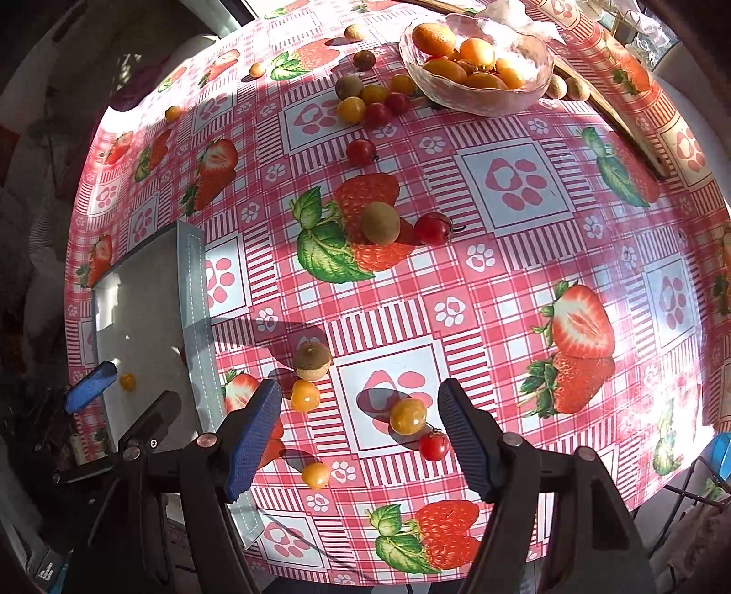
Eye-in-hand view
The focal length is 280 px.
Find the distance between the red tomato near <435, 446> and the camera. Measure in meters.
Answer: 0.155 meters
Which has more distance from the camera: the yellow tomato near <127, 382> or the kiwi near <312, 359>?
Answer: the yellow tomato
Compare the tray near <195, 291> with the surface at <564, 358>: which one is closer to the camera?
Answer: the surface at <564, 358>
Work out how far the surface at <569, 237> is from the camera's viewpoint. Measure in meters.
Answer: 0.153 meters
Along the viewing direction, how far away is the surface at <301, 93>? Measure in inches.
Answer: 8.7 inches
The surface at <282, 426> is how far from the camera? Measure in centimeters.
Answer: 19.9 centimeters
